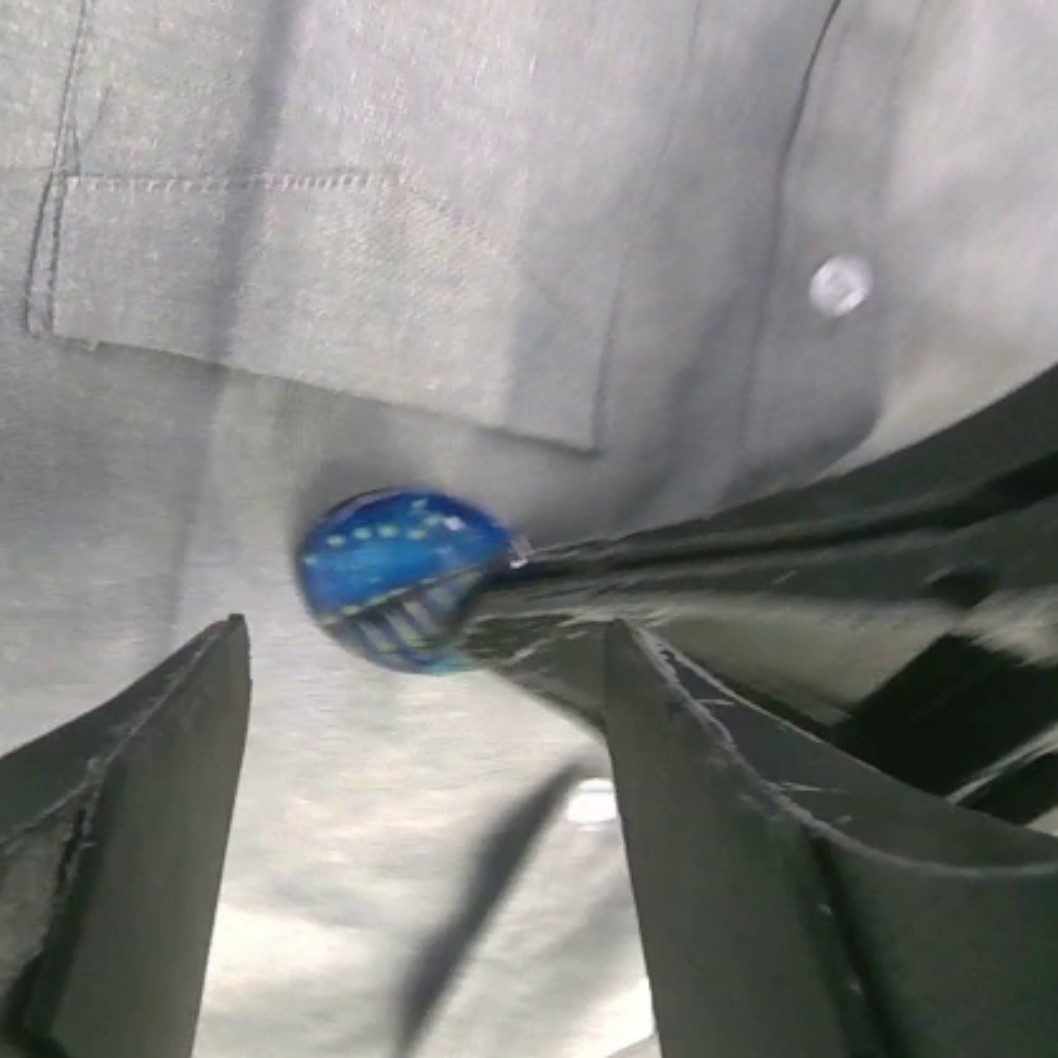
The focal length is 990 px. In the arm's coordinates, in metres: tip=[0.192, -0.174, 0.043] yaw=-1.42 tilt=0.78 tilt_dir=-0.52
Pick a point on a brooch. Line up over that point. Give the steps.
Brooch: pixel (405, 579)
Where the gripper would land: (352, 588)
Offset right in the image ≈ 0.006 m
Offset up in the image ≈ 0.002 m
Image right, in the arm's axes = (cos(yaw), sin(yaw)) = (cos(-1.42), sin(-1.42)) = (0.150, -0.989)
Image up, in the arm's axes = (-sin(yaw), cos(yaw)) = (0.989, 0.150)
Move = offset right × image right + offset up × image up = 0.006 × (0.150, -0.989) + 0.002 × (0.989, 0.150) = (0.003, -0.006) m
Target = tip + move = (0.192, -0.174) + (0.003, -0.006) = (0.195, -0.180) m
Length of the move = √(0.003² + (-0.006)²) = 0.007 m
Already lined up (within 0.02 m)? 0.007 < 0.02, so yes
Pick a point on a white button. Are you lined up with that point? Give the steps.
White button: pixel (842, 286)
Where the gripper would land: (352, 588)
Offset right in the image ≈ 0.131 m
Offset up in the image ≈ 0.045 m
Image right, in the arm's axes = (cos(yaw), sin(yaw)) = (cos(-1.42), sin(-1.42)) = (0.150, -0.989)
Image up, in the arm's axes = (-sin(yaw), cos(yaw)) = (0.989, 0.150)
Move = offset right × image right + offset up × image up = 0.131 × (0.150, -0.989) + 0.045 × (0.989, 0.150) = (0.064, -0.123) m
Target = tip + move = (0.192, -0.174) + (0.064, -0.123) = (0.256, -0.297) m
Length of the move = √(0.064² + (-0.123)²) = 0.139 m
Lined up (within 0.02 m)? 0.139 ≥ 0.02, so no
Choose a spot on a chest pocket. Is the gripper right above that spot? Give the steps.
Chest pocket: pixel (354, 286)
Where the gripper would land: (352, 588)
Offset right in the image ≈ 0.005 m
Offset up in the image ≈ 0.050 m
Image right, in the arm's axes = (cos(yaw), sin(yaw)) = (cos(-1.42), sin(-1.42)) = (0.150, -0.989)
Image up, in the arm's axes = (-sin(yaw), cos(yaw)) = (0.989, 0.150)
Move = offset right × image right + offset up × image up = 0.005 × (0.150, -0.989) + 0.050 × (0.989, 0.150) = (0.050, 0.003) m
Target = tip + move = (0.192, -0.174) + (0.050, 0.003) = (0.242, -0.171) m
Length of the move = √(0.050² + 0.003²) = 0.050 m
Lined up (within 0.02 m)? 0.050 ≥ 0.02, so no
